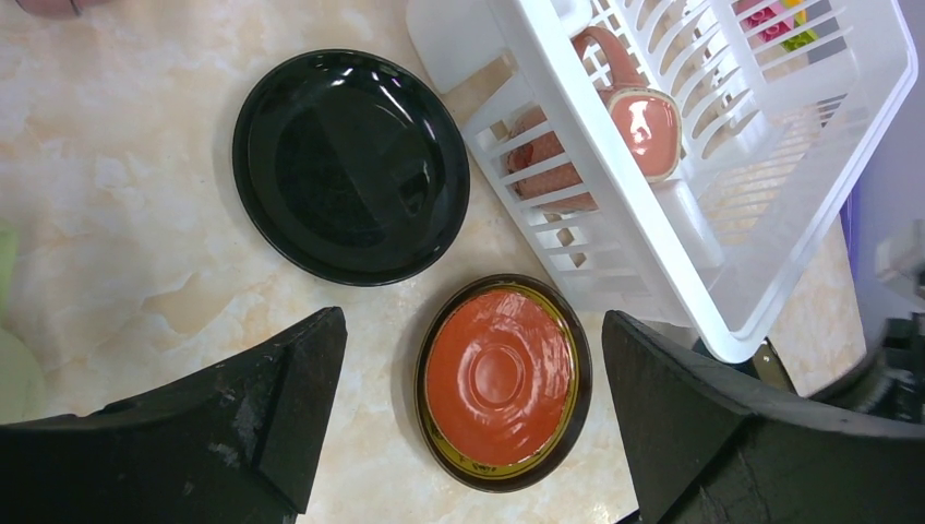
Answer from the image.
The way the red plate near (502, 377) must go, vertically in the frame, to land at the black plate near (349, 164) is up.
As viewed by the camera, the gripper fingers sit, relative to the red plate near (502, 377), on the left.
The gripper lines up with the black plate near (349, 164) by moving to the left.
